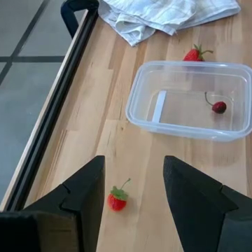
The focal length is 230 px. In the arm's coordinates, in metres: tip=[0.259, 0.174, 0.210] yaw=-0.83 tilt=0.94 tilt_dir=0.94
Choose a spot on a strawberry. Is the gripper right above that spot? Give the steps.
Strawberry: pixel (116, 199)
Spot straight below the gripper: (171, 231)
Error right in the image ≈ -0.069 m
Error up in the image ≈ 0.042 m
Image right, in the arm's axes = (cos(yaw), sin(yaw)) = (cos(-0.83), sin(-0.83)) = (0.675, -0.738)
Image up, in the arm's axes = (-sin(yaw), cos(yaw)) = (0.738, 0.675)
Move = error right * image right + error up * image up = -0.069 * (0.675, -0.738) + 0.042 * (0.738, 0.675) = (-0.016, 0.079) m
New position = tip + move = (0.259, 0.174) + (-0.016, 0.079) = (0.243, 0.253) m
Length of the move = sqrt((-0.016)^2 + 0.079^2) = 0.081 m
Lined up (within 0.02 m)? 0.081 >= 0.02, so no
